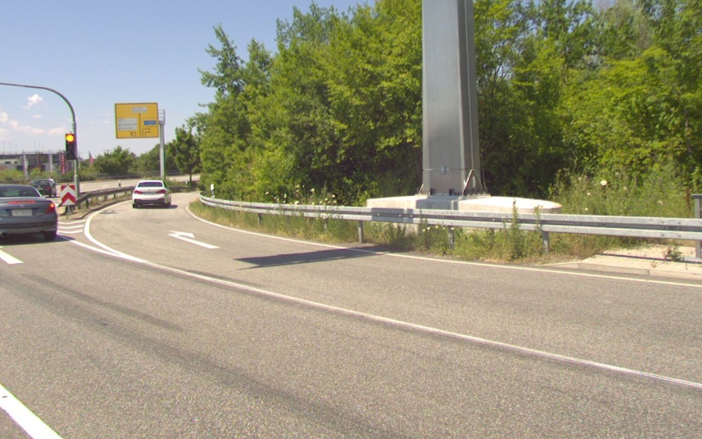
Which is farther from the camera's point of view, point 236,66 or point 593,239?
point 236,66

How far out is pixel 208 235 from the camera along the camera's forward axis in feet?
51.2

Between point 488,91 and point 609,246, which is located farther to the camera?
point 488,91

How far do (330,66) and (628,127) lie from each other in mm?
8277

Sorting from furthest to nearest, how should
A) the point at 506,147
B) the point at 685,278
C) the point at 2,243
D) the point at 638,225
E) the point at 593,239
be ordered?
1. the point at 506,147
2. the point at 2,243
3. the point at 593,239
4. the point at 638,225
5. the point at 685,278

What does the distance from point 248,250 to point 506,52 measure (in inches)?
382

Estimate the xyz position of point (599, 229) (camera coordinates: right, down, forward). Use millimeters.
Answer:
(4044, 143, 9430)

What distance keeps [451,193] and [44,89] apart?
815 inches

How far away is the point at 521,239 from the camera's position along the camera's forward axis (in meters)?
10.4

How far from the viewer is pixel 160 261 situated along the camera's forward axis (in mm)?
10252

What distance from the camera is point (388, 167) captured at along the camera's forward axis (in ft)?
64.7

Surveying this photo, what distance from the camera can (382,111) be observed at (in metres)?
18.8

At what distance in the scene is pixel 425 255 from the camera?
38.1ft

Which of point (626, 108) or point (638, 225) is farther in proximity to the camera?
point (626, 108)

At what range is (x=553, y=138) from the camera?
1758cm

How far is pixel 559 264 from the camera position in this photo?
9471 mm

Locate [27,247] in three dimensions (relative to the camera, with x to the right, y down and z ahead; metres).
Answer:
(-7.28, 0.63, 12.40)

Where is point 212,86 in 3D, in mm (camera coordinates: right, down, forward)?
(-8002, -7455, 31700)

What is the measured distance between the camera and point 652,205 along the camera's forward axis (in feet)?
32.7

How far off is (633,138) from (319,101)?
9.62m

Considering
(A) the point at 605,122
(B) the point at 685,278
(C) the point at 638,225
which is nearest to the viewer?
(B) the point at 685,278

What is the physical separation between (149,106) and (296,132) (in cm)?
4308

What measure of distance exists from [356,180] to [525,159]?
18.2 ft
